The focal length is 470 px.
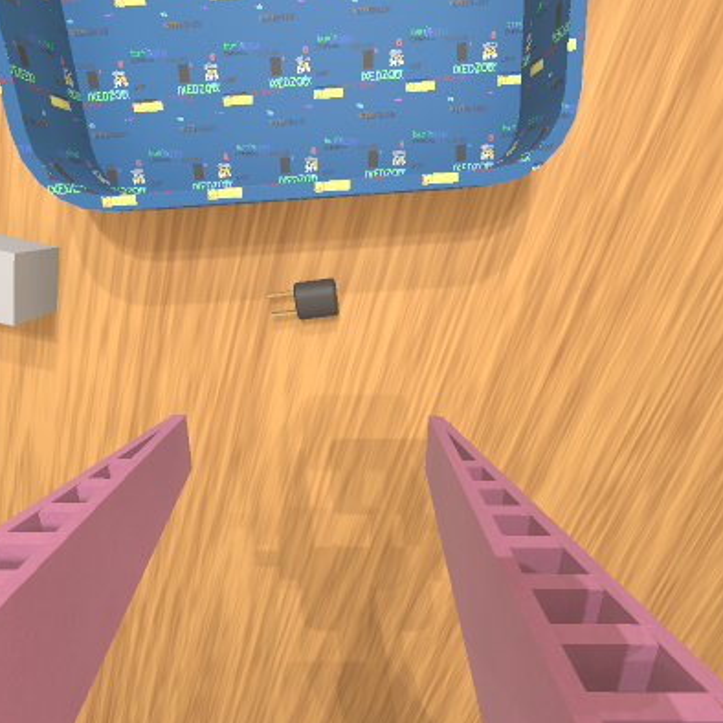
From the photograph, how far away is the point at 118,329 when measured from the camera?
0.313 m

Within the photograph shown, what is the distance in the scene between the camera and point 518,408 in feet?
1.120

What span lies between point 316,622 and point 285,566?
6.4 cm

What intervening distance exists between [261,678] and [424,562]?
0.613 feet

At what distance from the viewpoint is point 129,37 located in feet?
0.840

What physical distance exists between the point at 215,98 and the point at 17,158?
0.130 metres

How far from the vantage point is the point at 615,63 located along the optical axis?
0.272 metres

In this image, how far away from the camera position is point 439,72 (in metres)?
0.268

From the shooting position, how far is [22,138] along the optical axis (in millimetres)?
217

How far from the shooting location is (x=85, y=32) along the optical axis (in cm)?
25.4

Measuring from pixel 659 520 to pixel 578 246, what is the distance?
229 millimetres

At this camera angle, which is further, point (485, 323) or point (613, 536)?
point (613, 536)

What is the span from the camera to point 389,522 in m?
0.370

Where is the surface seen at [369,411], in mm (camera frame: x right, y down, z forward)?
(5, 36, 339)

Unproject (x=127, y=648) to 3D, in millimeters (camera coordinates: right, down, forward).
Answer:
(-204, 249, 404)
